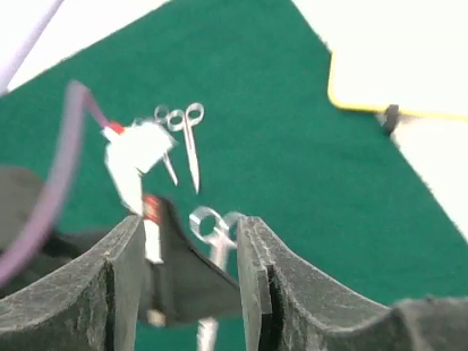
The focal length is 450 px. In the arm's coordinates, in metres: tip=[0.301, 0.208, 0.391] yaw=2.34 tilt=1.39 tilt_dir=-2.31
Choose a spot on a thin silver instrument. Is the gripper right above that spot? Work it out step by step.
Thin silver instrument: at (220, 240)
Going straight down, the gripper lands at: (312, 348)
Offset right in the image ≈ -0.095 m
Offset up in the image ≈ 0.126 m
Image right, in the arm's axes = (cos(yaw), sin(yaw)) = (cos(2.34), sin(2.34)) = (-0.696, 0.718)
Image up, in the arm's axes = (-sin(yaw), cos(yaw)) = (-0.718, -0.696)
Move = offset right × image right + offset up × image up = -0.095 × (-0.696, 0.718) + 0.126 × (-0.718, -0.696) = (-0.024, -0.156) m
Target = tip + move = (0.301, 0.208) + (-0.024, -0.156) = (0.277, 0.052) m
Distance to move = √((-0.024)² + (-0.156)²) = 0.158 m
Lined up (within 0.02 m)? 0.158 ≥ 0.02, so no
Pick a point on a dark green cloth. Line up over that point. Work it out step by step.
Dark green cloth: at (288, 159)
Going straight down, the gripper lands at: (312, 348)
Offset right in the image ≈ -0.003 m
Offset up in the image ≈ 0.220 m
Image right, in the arm's axes = (cos(yaw), sin(yaw)) = (cos(2.34), sin(2.34)) = (-0.696, 0.718)
Image up, in the arm's axes = (-sin(yaw), cos(yaw)) = (-0.718, -0.696)
Move = offset right × image right + offset up × image up = -0.003 × (-0.696, 0.718) + 0.220 × (-0.718, -0.696) = (-0.156, -0.155) m
Target = tip + move = (0.301, 0.208) + (-0.156, -0.155) = (0.145, 0.053) m
Distance to move = √((-0.156)² + (-0.155)²) = 0.220 m
Already lined up (within 0.02 m)? 0.220 ≥ 0.02, so no
